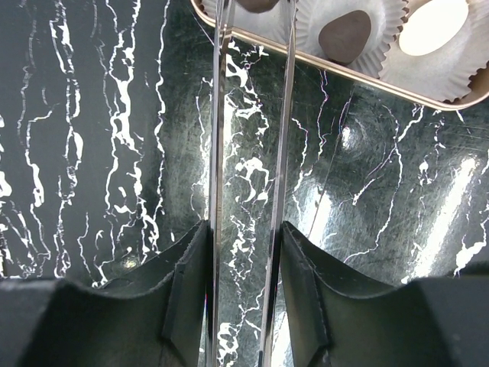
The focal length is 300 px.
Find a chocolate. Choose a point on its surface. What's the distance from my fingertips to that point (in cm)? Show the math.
Where the fingertips would meet: pixel (243, 225), depth: about 14.9 cm
Chocolate: pixel (344, 37), depth: about 19.8 cm
Ahead = object depth - fingertip depth = 19.8 - 14.9 = 4.9 cm
Right of the fingertips: about 6.6 cm
Down from the fingertips: about -11.8 cm
Distance = sqrt(ahead^2 + right^2 + down^2) = sqrt(4.9^2 + 6.6^2 + (-11.8)^2) = 14.4 cm
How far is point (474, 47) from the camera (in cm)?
18.1
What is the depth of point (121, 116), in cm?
28.0
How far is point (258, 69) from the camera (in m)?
0.237
